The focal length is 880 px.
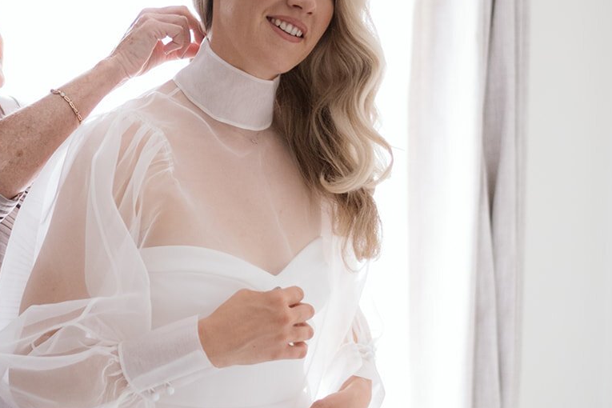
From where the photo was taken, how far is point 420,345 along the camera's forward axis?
2.71 m

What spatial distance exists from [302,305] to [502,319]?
1.70 m

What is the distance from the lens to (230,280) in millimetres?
1266

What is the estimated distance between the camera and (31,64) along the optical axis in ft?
7.03

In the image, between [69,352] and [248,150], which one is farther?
[248,150]

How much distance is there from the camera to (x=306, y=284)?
54.8 inches

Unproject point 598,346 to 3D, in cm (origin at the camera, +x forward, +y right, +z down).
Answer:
(322, 99, 49)

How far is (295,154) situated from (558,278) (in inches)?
73.2

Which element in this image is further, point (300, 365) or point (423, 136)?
point (423, 136)

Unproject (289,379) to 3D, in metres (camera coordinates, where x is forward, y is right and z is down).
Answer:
(1.38, -0.03, 0.27)

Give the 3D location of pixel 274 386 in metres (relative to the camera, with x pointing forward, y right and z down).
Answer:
(1.36, -0.05, 0.28)

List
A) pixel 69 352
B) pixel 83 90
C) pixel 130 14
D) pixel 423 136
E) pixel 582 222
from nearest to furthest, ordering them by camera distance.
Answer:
pixel 69 352 → pixel 83 90 → pixel 130 14 → pixel 423 136 → pixel 582 222

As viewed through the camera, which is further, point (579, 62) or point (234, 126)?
point (579, 62)

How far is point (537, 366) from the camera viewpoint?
311 centimetres

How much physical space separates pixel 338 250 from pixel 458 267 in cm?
132

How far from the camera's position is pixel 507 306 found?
2770 millimetres

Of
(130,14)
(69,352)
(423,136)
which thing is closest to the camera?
(69,352)

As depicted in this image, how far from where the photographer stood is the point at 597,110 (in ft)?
10.3

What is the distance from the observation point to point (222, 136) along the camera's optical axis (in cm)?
139

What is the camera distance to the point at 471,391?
2745 mm

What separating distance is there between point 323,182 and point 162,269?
0.36 metres

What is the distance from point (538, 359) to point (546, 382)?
9cm

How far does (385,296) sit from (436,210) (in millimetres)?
307
